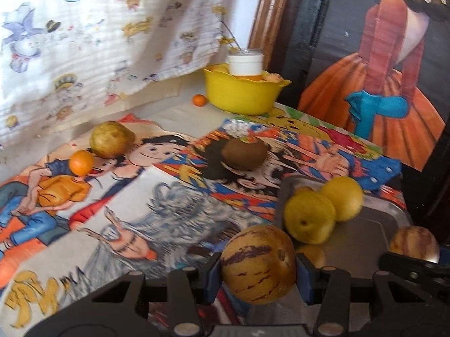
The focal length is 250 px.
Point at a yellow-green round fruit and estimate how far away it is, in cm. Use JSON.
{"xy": [343, 190], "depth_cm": 28.6}
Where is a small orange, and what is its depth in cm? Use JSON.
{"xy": [80, 162], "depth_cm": 24.3}
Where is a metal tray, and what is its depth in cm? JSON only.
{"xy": [356, 243], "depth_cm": 27.9}
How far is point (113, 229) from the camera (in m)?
0.207
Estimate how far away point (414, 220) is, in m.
1.021
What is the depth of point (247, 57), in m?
0.488
